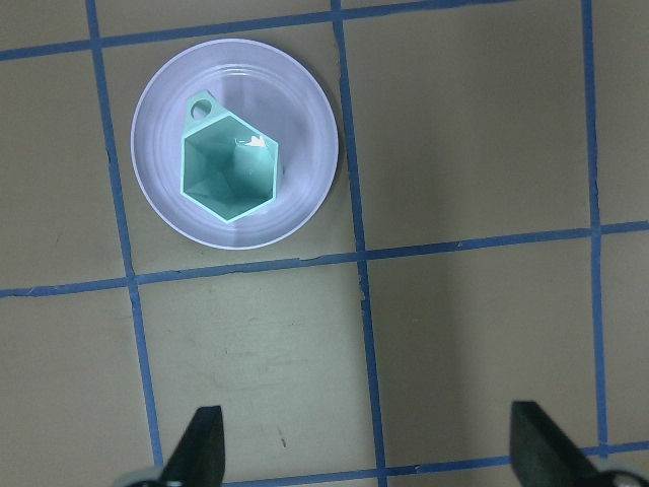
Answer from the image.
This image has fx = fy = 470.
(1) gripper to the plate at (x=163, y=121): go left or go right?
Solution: Left, that's it.
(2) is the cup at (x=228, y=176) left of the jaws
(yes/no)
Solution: yes
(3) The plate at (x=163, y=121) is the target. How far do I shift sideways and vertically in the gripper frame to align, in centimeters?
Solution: Shift 17.7 cm to the left and 14.5 cm up.
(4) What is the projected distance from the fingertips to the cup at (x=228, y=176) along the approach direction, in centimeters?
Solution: Something like 32.7 cm.
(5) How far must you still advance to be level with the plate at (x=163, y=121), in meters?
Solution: Approximately 0.323 m.
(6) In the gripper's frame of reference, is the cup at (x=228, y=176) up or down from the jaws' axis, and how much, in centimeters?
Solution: The gripper's vertical error to the cup at (x=228, y=176), expressed in its own frame, is 9.1 cm up.
